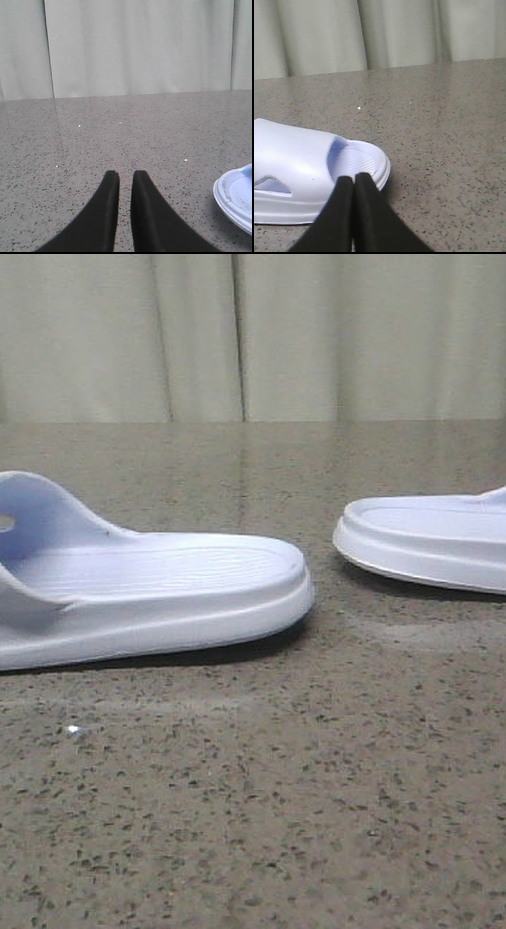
point [447, 105] camera range (centimeters): 42
point [314, 173] camera range (centimeters): 22
the slipper @ [270, 170] camera range (centimeters): 23
point [367, 122] camera range (centimeters): 40
point [469, 251] camera range (centimeters): 20
